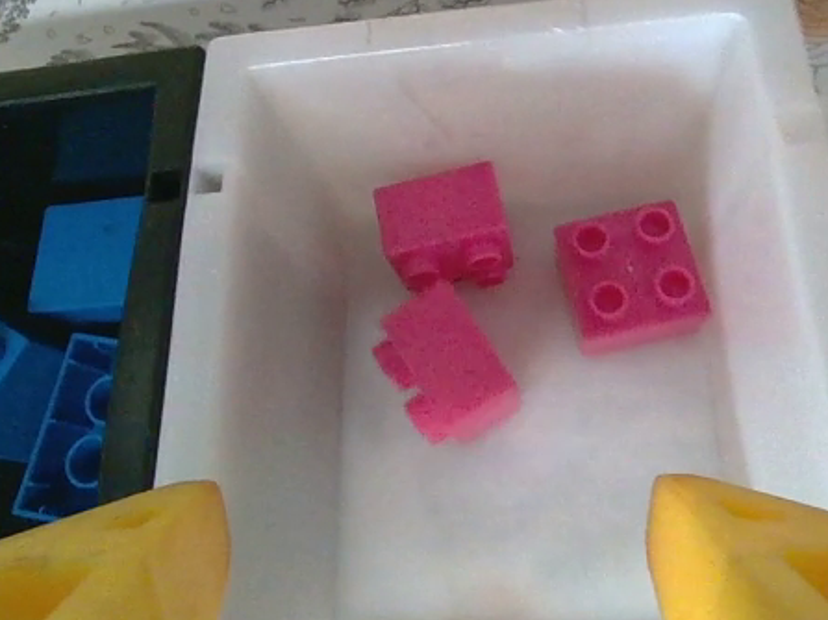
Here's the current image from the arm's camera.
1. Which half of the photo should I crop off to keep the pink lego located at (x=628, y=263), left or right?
Left
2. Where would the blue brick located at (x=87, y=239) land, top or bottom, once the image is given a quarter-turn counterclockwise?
Bottom
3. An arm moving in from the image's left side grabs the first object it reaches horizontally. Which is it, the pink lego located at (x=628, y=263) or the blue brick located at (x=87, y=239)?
The blue brick
